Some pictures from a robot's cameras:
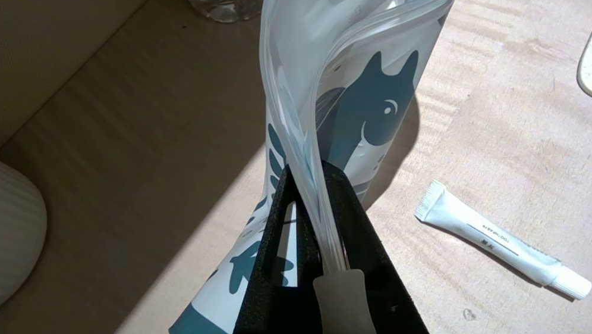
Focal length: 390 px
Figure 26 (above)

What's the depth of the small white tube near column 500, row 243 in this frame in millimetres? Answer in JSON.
{"result_mm": 171}
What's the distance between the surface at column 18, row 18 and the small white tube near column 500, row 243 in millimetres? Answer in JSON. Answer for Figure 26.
{"result_mm": 277}
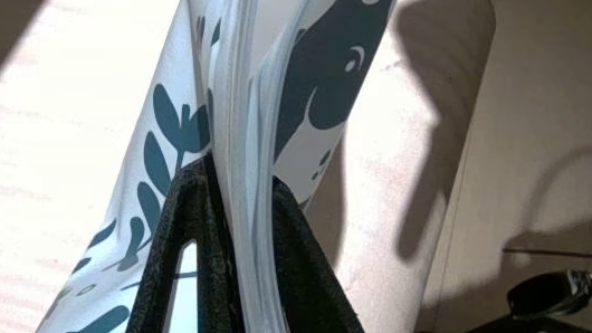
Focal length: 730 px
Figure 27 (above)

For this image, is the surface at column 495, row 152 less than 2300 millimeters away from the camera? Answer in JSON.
{"result": true}
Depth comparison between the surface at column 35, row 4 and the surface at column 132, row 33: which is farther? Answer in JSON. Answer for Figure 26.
{"result": "surface at column 132, row 33"}
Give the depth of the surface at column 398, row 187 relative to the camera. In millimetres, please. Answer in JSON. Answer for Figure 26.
{"result_mm": 196}
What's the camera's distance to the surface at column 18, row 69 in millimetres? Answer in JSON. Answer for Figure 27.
{"result_mm": 322}
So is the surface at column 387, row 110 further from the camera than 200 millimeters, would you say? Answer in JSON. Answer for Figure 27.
{"result": true}
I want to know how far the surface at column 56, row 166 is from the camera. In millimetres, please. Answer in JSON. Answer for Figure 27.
{"result_mm": 300}
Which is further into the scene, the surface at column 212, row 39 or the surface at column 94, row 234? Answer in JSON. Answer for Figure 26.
{"result": "surface at column 212, row 39"}
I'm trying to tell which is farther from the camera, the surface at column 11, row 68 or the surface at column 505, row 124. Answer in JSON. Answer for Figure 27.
{"result": "surface at column 505, row 124"}
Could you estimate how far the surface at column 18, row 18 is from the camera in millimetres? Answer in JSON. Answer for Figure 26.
{"result_mm": 214}
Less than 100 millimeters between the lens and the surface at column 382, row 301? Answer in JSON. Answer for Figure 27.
{"result": false}
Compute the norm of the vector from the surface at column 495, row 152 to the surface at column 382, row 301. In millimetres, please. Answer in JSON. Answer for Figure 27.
{"result_mm": 946}
